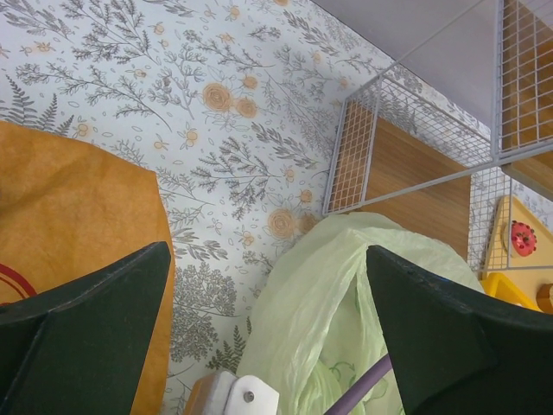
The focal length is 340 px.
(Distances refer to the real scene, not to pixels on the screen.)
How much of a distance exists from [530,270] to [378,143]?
436 mm

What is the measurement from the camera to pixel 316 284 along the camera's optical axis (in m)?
0.299

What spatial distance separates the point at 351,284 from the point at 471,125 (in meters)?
0.537

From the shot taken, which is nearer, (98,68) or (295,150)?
(98,68)

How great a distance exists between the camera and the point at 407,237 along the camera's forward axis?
38.4cm

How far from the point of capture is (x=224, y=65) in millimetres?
448

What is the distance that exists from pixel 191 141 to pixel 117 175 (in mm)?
134

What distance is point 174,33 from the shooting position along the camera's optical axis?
0.424 meters

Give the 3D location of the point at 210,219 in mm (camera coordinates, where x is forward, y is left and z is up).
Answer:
(402, 70, -10)

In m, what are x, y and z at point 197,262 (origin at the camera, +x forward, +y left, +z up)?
(0.386, 0.082, -0.059)

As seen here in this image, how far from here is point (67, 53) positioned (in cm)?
36.5

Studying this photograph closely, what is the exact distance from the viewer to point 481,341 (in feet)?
0.227

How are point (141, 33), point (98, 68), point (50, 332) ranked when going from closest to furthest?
point (50, 332)
point (98, 68)
point (141, 33)

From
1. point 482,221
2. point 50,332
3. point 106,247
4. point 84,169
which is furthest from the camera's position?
point 482,221

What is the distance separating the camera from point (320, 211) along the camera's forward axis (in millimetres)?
474

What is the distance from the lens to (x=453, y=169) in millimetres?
601

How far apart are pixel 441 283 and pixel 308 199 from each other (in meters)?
0.373

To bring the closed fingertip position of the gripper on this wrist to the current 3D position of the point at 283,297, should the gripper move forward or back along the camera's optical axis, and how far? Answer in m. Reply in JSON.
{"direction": "forward", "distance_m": 0.150}

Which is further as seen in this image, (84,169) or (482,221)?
(482,221)

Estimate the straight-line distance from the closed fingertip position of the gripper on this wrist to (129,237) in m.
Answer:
0.167

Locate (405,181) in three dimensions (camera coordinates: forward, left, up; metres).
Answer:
(0.540, -0.217, 0.046)

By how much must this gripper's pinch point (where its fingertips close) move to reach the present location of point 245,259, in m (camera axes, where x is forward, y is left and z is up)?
(0.263, 0.028, -0.042)

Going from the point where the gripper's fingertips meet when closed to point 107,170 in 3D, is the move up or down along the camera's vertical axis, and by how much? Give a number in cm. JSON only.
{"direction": "up", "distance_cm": 5.2}

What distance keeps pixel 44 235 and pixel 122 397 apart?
0.181 meters

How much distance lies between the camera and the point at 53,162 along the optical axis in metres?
0.280

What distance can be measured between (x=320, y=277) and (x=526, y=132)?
20.5 centimetres
